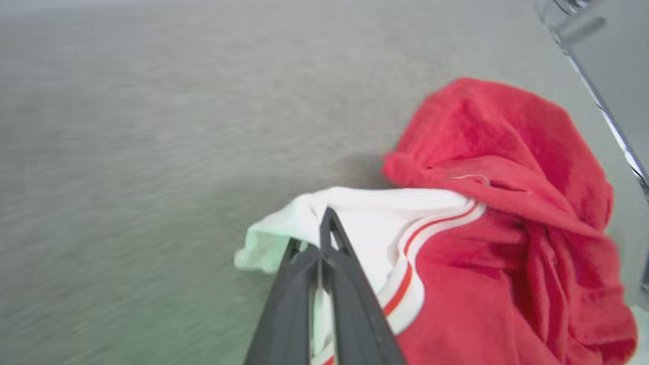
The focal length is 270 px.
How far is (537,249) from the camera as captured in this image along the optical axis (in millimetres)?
179

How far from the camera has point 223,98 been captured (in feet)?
0.609

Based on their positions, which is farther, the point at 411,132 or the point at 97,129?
the point at 411,132

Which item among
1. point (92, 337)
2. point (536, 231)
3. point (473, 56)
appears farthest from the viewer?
point (473, 56)

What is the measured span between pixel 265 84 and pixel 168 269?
13.8 centimetres

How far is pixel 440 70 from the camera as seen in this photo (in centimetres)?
26.8

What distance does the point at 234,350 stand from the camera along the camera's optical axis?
141 mm

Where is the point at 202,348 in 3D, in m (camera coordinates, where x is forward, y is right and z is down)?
(0.137, -0.062, 0.084)

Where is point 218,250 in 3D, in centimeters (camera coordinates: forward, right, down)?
(15.3, -6.0, 3.8)

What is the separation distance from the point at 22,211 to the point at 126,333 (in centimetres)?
8.3

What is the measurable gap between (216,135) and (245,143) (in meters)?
0.019

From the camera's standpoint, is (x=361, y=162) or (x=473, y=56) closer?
(x=361, y=162)

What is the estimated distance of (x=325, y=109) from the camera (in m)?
0.210

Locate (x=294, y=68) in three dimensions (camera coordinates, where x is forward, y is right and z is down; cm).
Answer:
(21.4, -2.4, -9.1)

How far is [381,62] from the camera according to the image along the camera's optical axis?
0.248 meters

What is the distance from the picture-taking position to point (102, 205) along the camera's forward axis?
0.142 meters

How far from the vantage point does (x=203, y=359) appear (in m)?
0.136

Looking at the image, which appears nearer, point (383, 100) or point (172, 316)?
point (172, 316)

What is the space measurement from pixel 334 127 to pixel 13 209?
192 millimetres

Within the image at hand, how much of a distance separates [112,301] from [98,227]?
3.8cm

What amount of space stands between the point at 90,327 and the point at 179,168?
0.294 feet

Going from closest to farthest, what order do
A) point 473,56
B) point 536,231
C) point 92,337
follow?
1. point 92,337
2. point 536,231
3. point 473,56

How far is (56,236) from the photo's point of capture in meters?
0.131
